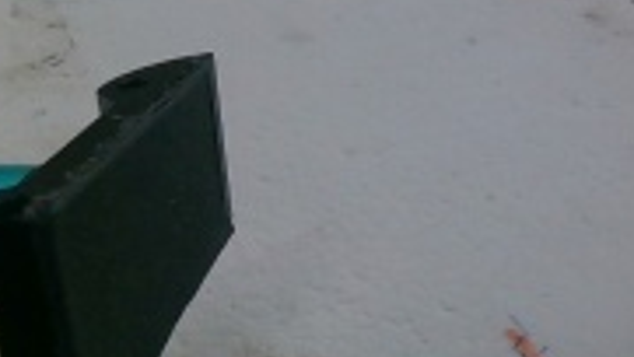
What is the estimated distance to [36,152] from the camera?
0.18 metres

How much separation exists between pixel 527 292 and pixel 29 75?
13.0 cm

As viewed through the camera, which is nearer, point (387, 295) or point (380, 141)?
point (387, 295)

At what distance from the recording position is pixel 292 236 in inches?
6.07

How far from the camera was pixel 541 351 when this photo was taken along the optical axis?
131mm

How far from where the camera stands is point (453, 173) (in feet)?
0.54

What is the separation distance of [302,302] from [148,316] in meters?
0.06

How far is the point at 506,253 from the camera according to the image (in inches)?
5.79

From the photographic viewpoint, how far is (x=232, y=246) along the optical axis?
153 millimetres

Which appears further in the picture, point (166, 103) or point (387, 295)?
point (387, 295)

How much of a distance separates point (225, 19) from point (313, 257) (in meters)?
0.09

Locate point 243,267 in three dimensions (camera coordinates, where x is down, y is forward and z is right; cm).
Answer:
(1.6, 14.9, -1.3)

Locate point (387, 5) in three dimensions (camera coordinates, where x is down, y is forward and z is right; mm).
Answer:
(-49, 213, 20)

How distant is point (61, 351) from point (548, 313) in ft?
0.29

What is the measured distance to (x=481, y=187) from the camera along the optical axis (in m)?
0.16

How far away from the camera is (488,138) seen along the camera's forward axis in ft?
0.56

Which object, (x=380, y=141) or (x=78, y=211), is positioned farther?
(x=380, y=141)
